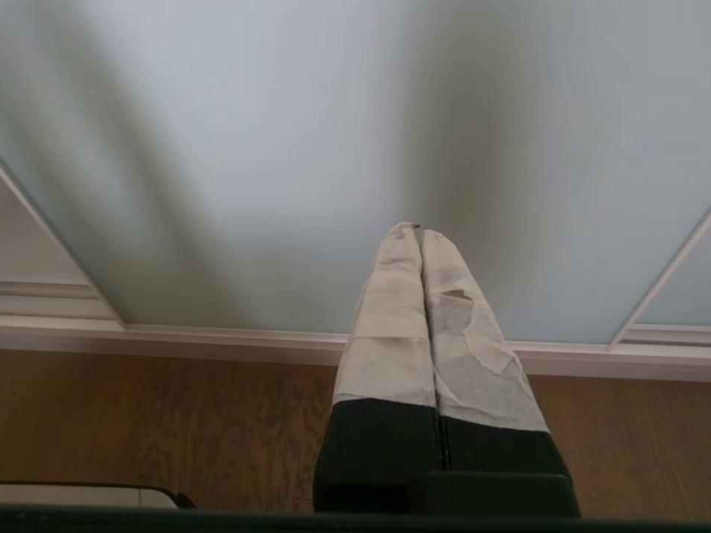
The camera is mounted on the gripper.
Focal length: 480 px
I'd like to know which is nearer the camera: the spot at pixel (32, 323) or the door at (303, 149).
the door at (303, 149)
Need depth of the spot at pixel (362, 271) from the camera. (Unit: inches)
26.8 in
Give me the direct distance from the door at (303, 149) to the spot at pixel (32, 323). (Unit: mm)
683 mm
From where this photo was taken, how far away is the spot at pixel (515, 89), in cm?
44.0 cm
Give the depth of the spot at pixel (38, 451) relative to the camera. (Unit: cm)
80.3 cm
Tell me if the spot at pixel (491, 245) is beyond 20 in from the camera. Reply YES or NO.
YES
